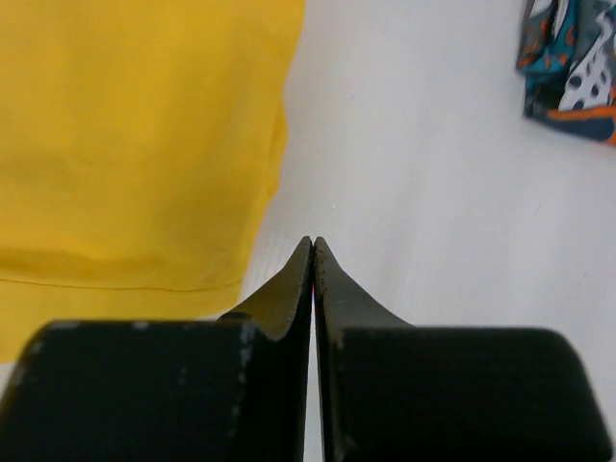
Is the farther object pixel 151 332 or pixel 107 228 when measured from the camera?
pixel 107 228

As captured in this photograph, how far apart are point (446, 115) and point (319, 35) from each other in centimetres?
12.2

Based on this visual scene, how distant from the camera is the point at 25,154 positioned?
0.695 feet

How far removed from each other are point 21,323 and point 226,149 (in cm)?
15.2

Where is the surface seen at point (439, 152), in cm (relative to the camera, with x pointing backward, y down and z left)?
(-31.4, -6.1, -11.1)

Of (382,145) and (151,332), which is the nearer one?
(151,332)

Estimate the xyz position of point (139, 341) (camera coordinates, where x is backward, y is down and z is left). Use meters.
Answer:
(-0.039, 0.012, 0.017)

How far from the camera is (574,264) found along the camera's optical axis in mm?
363

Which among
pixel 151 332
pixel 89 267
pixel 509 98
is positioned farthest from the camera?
pixel 509 98

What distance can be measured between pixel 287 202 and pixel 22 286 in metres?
0.16

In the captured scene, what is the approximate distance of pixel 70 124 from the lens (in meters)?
0.22

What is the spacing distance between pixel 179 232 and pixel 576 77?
33.7 cm

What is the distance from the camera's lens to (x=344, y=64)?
0.29m

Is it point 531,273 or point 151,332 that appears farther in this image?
point 531,273

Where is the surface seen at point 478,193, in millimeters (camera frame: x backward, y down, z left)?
(-326, -28, -150)

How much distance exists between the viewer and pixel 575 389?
36mm

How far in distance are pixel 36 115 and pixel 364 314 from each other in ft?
0.72

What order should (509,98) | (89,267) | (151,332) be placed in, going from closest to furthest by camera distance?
(151,332) < (89,267) < (509,98)

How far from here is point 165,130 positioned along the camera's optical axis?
0.23 metres

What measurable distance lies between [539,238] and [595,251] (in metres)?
0.08

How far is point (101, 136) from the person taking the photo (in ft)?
0.73

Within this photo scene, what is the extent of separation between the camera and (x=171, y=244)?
237 millimetres

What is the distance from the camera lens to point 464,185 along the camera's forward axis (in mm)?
321
